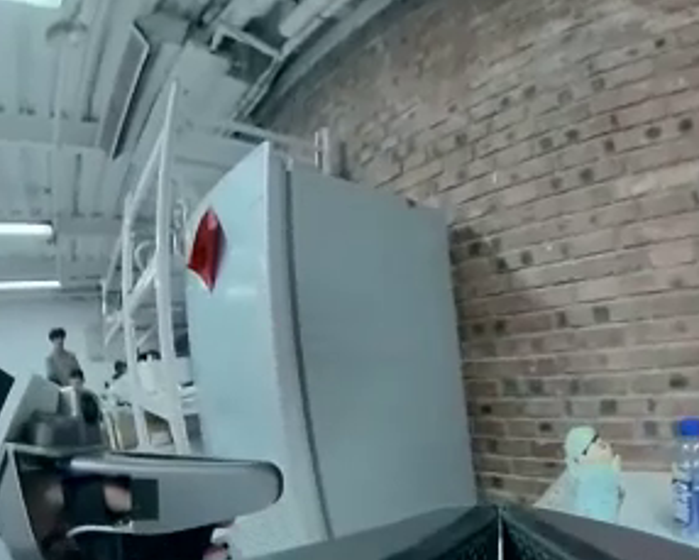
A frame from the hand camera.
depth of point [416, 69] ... 1.29 metres
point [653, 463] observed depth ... 0.58 metres
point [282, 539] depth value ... 0.67 metres
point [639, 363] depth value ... 0.64 metres
